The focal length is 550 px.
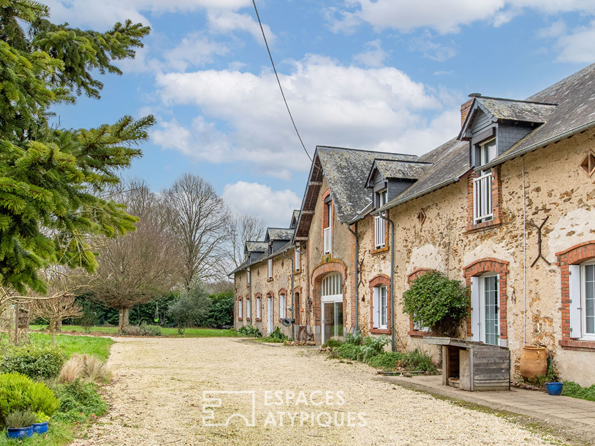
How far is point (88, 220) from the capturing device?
4461 mm

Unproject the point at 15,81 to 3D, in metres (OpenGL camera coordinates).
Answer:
(-2.27, 1.14, -4.40)

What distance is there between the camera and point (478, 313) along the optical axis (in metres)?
11.7

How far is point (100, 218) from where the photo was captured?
4983 mm

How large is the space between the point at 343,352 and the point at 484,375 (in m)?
6.67

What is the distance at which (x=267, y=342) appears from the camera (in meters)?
23.6

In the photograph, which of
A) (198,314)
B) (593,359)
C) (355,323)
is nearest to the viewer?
(593,359)

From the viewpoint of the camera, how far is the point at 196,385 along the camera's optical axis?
33.1ft

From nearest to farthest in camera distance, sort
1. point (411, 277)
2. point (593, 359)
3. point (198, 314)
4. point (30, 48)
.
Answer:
point (30, 48), point (593, 359), point (411, 277), point (198, 314)

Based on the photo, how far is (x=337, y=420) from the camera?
23.3ft

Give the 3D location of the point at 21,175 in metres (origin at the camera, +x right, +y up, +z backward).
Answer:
(-1.82, 0.31, -3.60)

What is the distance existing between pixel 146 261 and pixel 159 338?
13.0 feet

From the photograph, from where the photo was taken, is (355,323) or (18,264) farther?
(355,323)

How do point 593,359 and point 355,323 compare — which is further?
point 355,323

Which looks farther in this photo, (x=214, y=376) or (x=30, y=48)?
(x=214, y=376)

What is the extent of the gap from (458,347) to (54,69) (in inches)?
337

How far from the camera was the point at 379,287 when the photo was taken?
16.6m

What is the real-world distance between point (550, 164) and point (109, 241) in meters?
18.3

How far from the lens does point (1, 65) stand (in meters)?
4.35

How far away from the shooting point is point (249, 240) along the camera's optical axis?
46.1 m

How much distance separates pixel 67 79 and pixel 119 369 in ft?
25.8

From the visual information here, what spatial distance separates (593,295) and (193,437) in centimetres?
677

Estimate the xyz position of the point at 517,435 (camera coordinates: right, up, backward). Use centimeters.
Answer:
(252, -243, -636)
